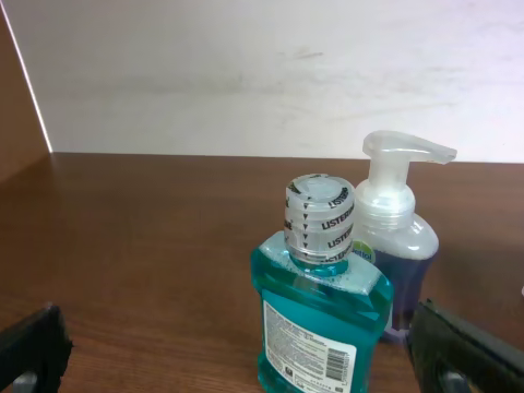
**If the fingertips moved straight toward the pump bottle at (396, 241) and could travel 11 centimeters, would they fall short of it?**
Yes.

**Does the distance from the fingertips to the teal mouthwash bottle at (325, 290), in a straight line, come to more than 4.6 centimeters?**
Yes.

